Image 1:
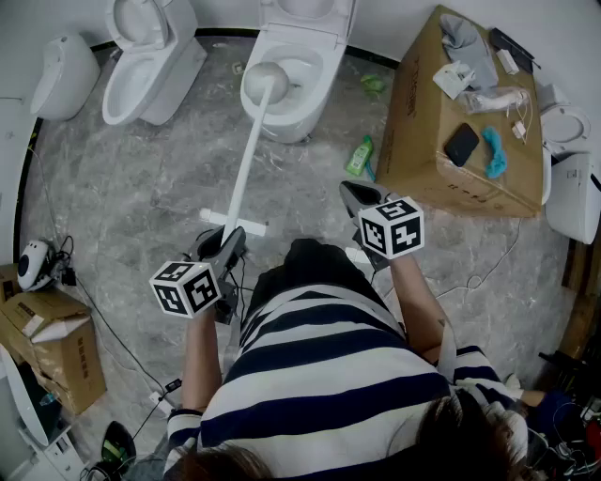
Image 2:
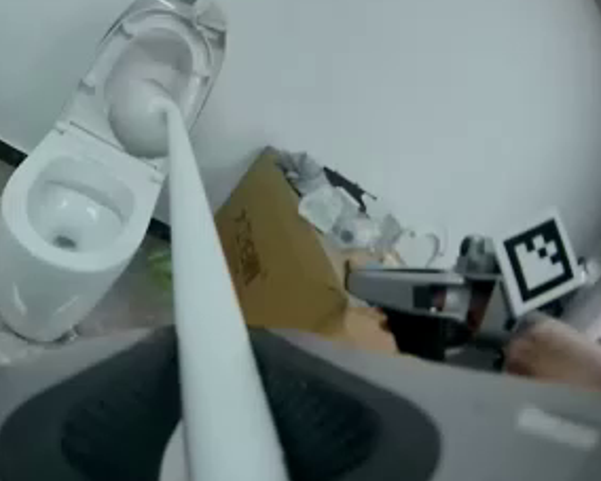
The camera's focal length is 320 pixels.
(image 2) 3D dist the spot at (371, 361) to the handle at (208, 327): 2.2 in
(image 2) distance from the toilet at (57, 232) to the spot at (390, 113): 53.5 in
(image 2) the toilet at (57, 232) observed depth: 31.1 in
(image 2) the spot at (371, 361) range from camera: 3.7 in
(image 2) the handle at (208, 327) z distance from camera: 4.4 in
